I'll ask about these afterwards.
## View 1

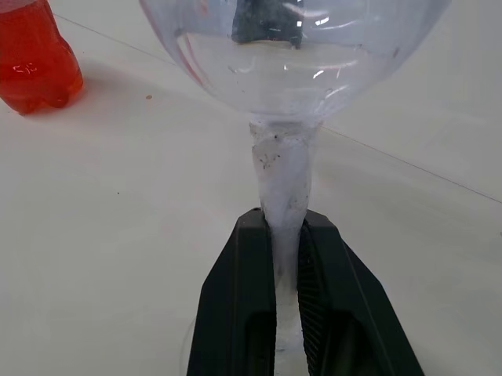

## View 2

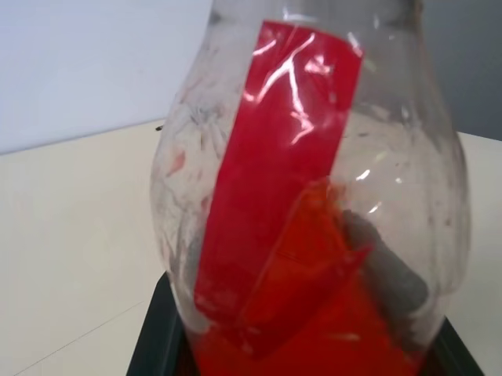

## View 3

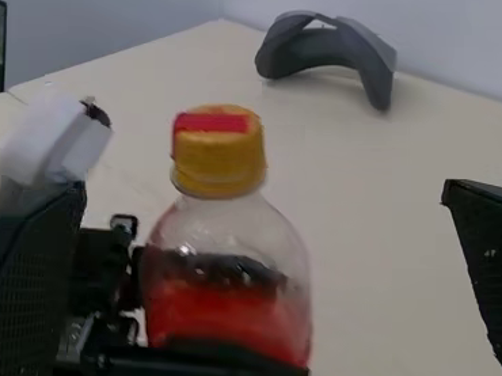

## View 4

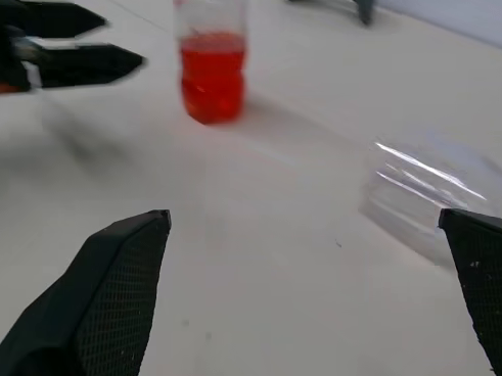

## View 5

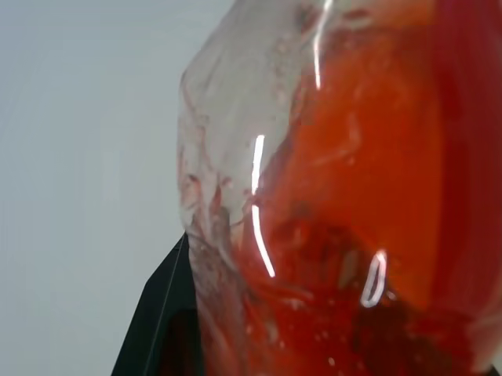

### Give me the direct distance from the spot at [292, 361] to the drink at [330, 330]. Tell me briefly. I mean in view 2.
~0.008 m

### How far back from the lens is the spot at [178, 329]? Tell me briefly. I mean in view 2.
The depth is 0.057 m.

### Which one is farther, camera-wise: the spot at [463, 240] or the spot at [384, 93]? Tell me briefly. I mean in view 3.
I think the spot at [384, 93].

